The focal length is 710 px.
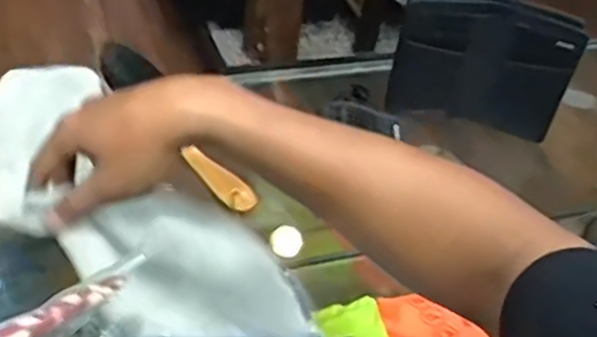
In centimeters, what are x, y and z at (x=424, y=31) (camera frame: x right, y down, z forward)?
(11.9, -12.9, 67.6)

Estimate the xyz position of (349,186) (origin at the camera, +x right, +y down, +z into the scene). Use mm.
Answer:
(31, 11, 440)

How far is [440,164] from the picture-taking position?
1.504 feet

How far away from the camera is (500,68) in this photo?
0.692 m

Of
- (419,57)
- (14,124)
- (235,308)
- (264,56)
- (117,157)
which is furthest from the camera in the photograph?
(264,56)

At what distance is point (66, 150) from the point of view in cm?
47.0

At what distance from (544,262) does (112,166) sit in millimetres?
268

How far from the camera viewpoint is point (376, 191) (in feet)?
1.436

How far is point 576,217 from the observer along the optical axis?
111.1 centimetres

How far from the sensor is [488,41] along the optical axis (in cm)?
68.0

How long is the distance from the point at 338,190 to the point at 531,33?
12.91 inches

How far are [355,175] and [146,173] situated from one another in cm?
13.2

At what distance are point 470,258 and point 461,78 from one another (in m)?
0.317

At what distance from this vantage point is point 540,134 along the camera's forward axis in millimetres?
738

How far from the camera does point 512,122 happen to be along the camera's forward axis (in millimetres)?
735

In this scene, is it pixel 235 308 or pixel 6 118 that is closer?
pixel 235 308

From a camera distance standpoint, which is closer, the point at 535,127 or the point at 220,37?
the point at 535,127

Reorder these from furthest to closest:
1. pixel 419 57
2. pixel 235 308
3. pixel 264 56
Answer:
pixel 264 56, pixel 419 57, pixel 235 308

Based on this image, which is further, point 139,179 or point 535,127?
point 535,127

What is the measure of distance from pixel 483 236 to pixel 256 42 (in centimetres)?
242.4

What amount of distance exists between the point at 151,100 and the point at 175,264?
4.76 inches

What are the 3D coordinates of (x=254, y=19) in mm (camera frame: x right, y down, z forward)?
(-168, -571, 2724)

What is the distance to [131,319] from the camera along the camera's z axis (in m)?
0.492
